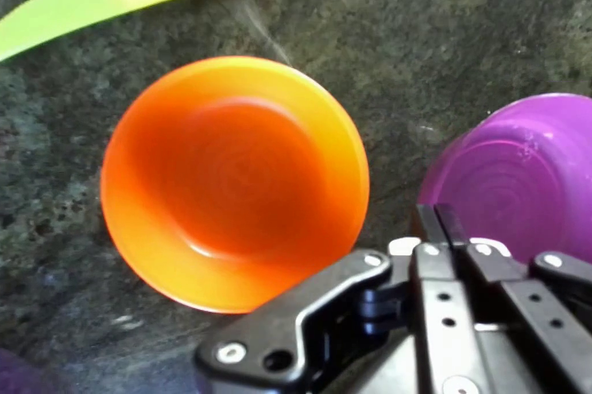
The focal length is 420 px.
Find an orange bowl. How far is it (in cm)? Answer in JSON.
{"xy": [234, 174], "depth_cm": 23.0}
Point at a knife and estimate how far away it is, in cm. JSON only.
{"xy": [78, 3], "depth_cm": 21.3}
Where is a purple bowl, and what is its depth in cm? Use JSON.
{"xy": [546, 178], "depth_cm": 22.2}
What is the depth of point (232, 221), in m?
0.233
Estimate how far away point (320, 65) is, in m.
0.250
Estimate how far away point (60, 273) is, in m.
0.229
